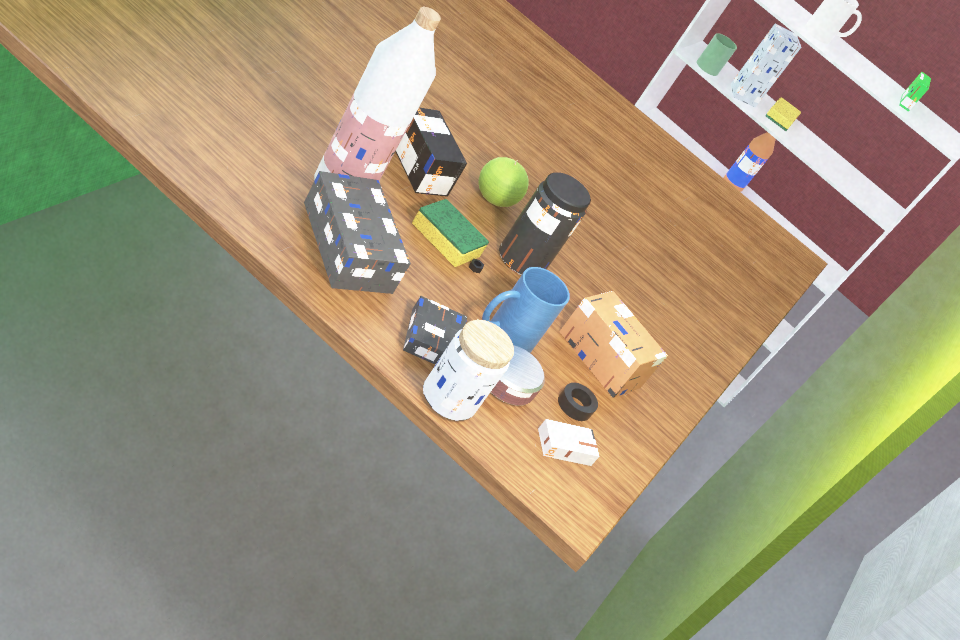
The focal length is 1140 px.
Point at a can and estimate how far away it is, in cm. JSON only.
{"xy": [520, 379], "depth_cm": 151.7}
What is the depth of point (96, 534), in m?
2.079
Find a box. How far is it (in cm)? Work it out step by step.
Pixel: (568, 442)
Endpoints: (540, 436), (597, 449)
Apparent span = √((597 − 540)² + (449 − 436)²) = 58 px
Physical span ≈ 7.9 cm
Distance from the camera = focal length × physical span ÷ apparent span = 1140 × 7.9 ÷ 58 = 155.3 cm
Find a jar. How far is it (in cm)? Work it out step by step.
Pixel: (468, 370)
Endpoints: (440, 413), (497, 327)
Apparent span = √((497 − 440)² + (413 − 327)²) = 103 px
Physical span ≈ 13.1 cm
Distance from the camera = focal length × physical span ÷ apparent span = 1140 × 13.1 ÷ 103 = 145.0 cm
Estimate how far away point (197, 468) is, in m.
2.280
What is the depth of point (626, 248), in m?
1.935
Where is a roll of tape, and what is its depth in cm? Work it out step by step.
Pixel: (575, 407)
Endpoints: (563, 390), (592, 413)
Apparent span = √((592 − 563)² + (413 − 390)²) = 37 px
Physical span ≈ 5.0 cm
Distance from the camera = focal length × physical span ÷ apparent span = 1140 × 5.0 ÷ 37 = 154.1 cm
